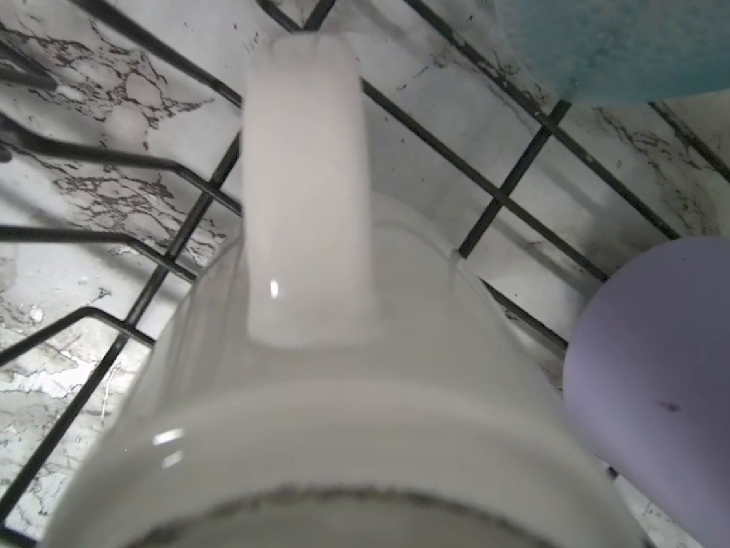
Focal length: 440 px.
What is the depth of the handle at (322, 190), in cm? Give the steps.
Physical span ≈ 1.8 cm
Edges: (243, 194), (369, 188)
Span in pixels = √((369 - 243)² + (194 - 188)²) = 126 px
Depth = focal length · physical span / span in pixels = 440 · 1.8 / 126 = 6.3 cm
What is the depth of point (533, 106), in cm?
16.1
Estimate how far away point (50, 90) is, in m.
0.142
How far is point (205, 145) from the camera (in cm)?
15.1
